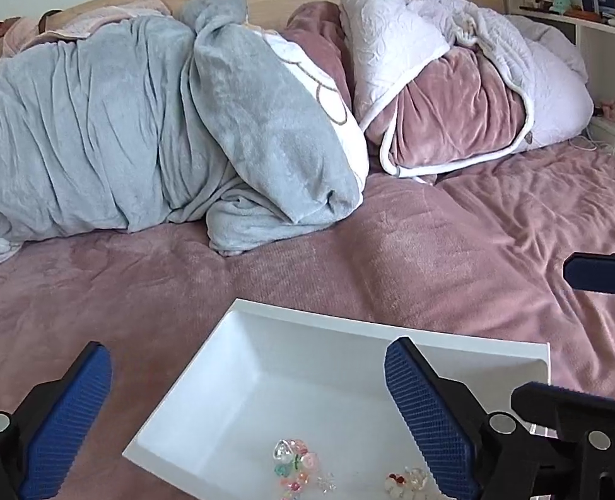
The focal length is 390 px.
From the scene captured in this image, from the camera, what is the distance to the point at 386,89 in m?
0.66

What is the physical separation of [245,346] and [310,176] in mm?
284

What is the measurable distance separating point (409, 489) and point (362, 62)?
0.67 meters

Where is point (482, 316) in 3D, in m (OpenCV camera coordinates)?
(0.206, 0.077, 0.414)

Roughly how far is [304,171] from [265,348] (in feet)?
0.93

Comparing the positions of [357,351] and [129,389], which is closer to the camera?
[357,351]

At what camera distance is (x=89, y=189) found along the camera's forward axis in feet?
2.06

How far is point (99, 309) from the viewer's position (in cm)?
53.6

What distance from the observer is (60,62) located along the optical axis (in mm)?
581

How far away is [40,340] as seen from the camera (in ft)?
1.55

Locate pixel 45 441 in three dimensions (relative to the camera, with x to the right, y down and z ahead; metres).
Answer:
(-0.055, 0.043, 0.063)

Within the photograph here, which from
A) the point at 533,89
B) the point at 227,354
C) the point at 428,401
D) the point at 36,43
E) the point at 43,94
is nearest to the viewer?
the point at 428,401

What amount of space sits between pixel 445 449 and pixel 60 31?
944 mm

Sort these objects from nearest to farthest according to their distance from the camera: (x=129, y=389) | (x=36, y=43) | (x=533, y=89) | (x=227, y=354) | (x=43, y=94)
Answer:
(x=227, y=354)
(x=129, y=389)
(x=43, y=94)
(x=36, y=43)
(x=533, y=89)

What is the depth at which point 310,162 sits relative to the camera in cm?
55.5

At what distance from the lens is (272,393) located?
1.284 feet

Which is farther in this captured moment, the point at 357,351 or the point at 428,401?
the point at 357,351

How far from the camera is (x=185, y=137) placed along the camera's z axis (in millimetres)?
615

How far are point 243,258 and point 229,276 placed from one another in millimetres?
43

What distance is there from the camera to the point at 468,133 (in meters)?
0.74

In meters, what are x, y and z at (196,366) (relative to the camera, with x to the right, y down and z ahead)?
(-0.095, 0.102, 0.318)

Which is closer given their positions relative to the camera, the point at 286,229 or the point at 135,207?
the point at 286,229

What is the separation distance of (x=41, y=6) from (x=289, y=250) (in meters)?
1.17
